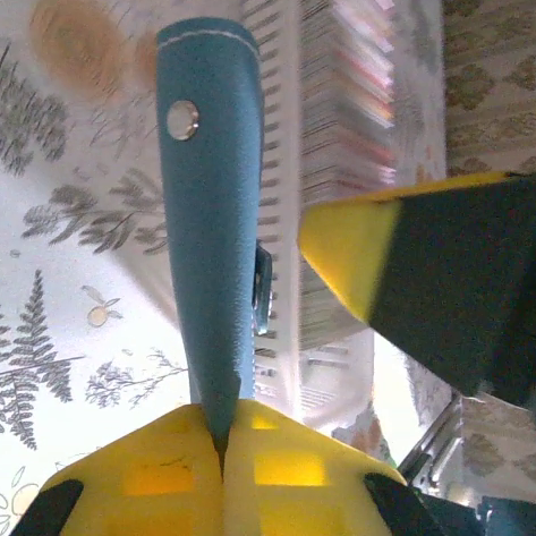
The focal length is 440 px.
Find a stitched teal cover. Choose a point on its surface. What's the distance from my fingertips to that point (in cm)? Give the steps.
Where the fingertips would meet: pixel (223, 426), depth ≈ 9.4 cm
Stitched teal cover: pixel (206, 54), depth ≈ 7.2 cm
Forward = object depth - fingertip depth = 7.2 - 9.4 = -2.2 cm
Right of the fingertips ≈ -0.3 cm
Down from the fingertips ≈ -6.9 cm
Total distance = √(forward² + right² + down²) = √((-2.2)² + (-0.3)² + (-6.9)²) = 7.2 cm
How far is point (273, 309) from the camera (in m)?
0.22
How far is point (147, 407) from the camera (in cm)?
19.2
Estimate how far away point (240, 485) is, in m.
0.06
